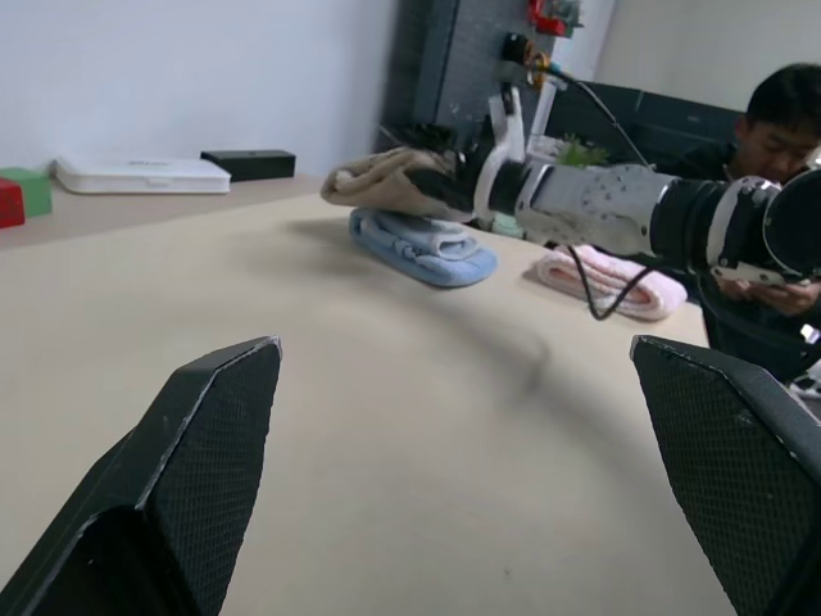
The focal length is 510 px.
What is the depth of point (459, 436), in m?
0.31
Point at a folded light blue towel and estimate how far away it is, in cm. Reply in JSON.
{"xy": [422, 243], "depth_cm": 56.7}
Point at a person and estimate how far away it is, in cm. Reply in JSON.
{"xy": [772, 148], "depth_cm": 102.0}
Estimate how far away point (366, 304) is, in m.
0.46
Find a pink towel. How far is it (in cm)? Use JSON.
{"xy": [611, 275], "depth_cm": 61.4}
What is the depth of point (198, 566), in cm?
6.6
